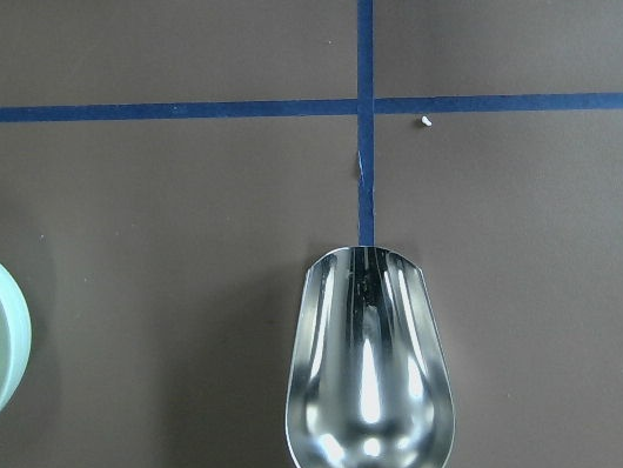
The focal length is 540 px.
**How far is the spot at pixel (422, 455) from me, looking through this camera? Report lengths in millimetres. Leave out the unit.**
320

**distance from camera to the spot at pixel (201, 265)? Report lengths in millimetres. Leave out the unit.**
358

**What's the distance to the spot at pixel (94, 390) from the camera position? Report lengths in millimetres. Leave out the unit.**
368

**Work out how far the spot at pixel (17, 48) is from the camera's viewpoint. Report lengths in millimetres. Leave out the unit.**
358

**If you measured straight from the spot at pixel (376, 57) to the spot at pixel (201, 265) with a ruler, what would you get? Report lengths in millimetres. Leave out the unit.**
176

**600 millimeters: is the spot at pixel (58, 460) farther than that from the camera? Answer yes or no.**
No

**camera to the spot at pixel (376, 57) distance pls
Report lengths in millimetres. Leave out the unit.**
342

